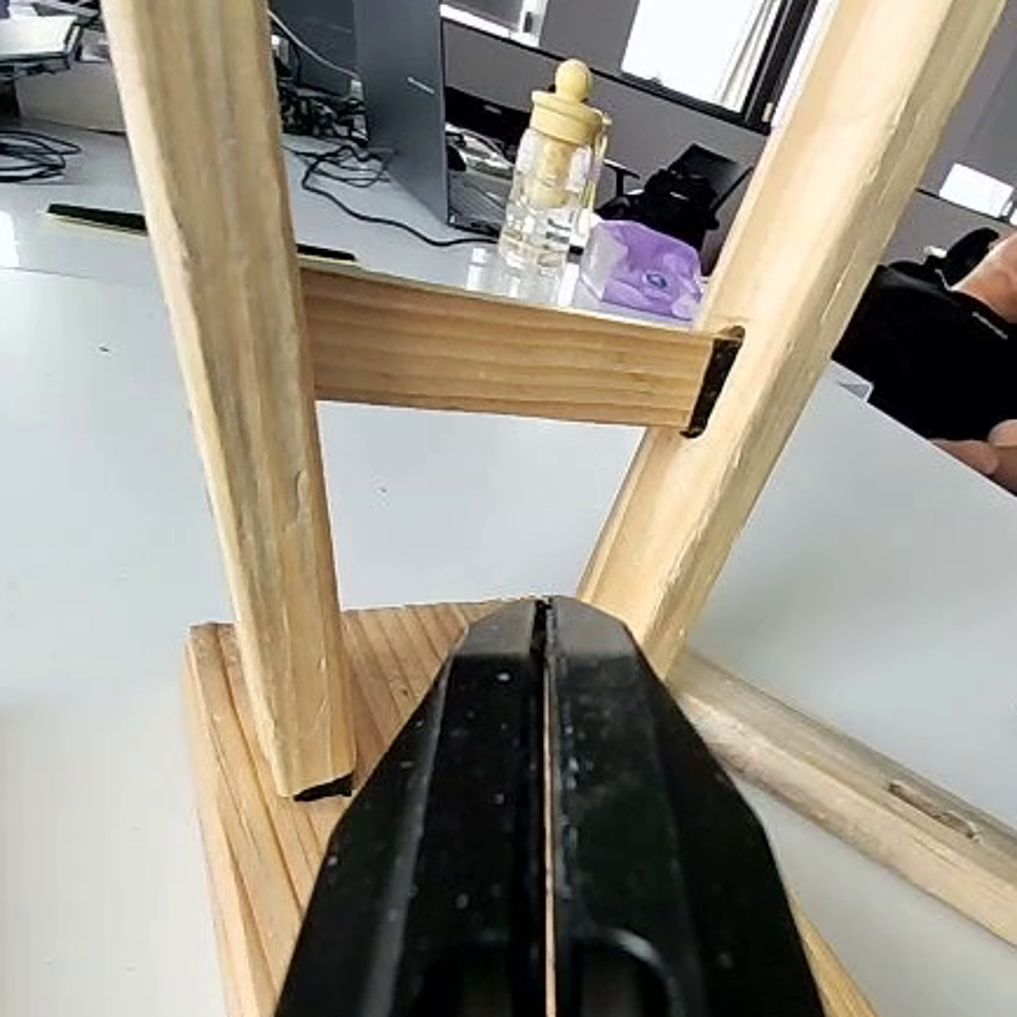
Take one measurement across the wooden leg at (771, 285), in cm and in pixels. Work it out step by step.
Actual size ≈ 3.5 cm
Endpoints: (723, 262), (847, 322)
Size in pixels = sqrt((847 - 723)^2 + (322 - 262)^2) = 138 px
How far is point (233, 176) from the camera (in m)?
0.103
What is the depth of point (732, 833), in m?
0.061
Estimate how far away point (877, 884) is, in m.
0.229
